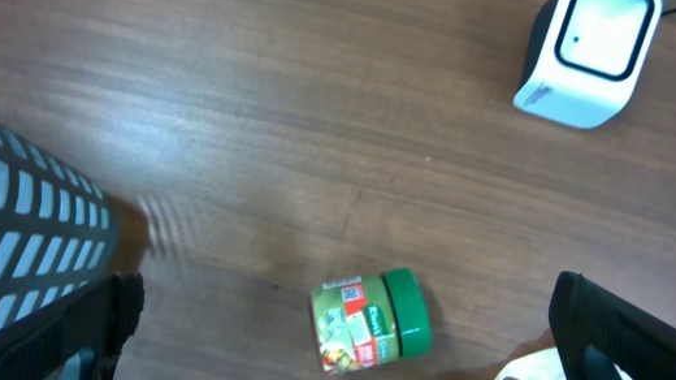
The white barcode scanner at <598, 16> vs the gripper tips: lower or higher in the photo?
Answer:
higher
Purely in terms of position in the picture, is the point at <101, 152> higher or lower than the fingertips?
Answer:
higher
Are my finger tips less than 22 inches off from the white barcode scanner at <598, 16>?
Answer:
yep
